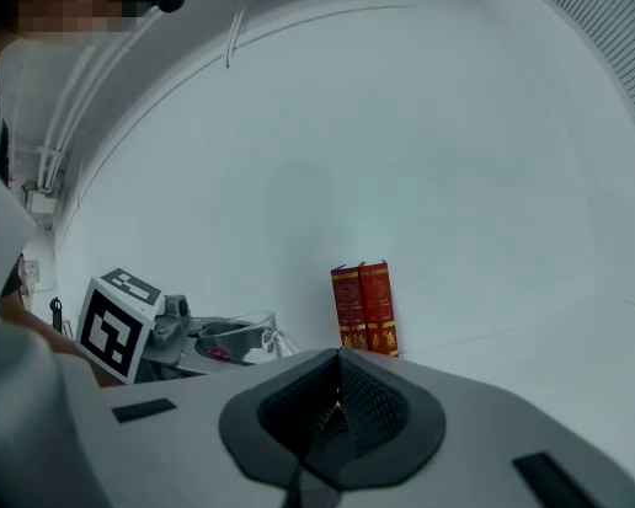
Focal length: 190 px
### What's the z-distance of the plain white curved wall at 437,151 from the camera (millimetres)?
Maybe 404 millimetres.

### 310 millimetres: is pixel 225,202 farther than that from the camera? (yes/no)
yes

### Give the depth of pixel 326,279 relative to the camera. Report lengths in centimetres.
Around 49.5 centimetres.

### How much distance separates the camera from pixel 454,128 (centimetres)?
Close to 38.4 centimetres.

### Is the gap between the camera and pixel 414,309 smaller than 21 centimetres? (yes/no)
no

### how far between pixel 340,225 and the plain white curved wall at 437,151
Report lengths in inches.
My estimate is 13.3 inches.

